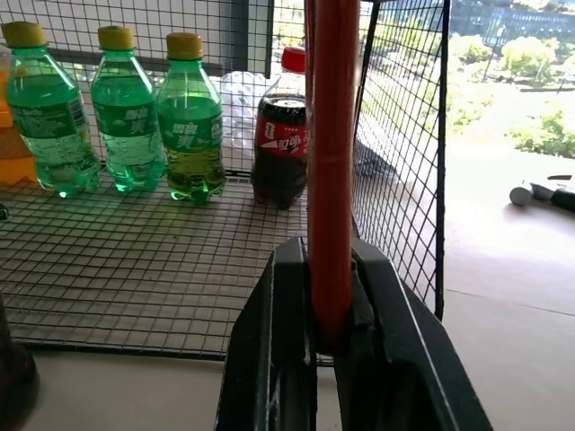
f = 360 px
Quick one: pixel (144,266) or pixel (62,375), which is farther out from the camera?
pixel (144,266)
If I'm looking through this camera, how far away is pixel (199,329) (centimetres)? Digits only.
24
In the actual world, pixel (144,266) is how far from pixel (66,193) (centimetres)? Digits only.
15
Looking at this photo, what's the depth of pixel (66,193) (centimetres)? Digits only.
37
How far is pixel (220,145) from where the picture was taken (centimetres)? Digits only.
36
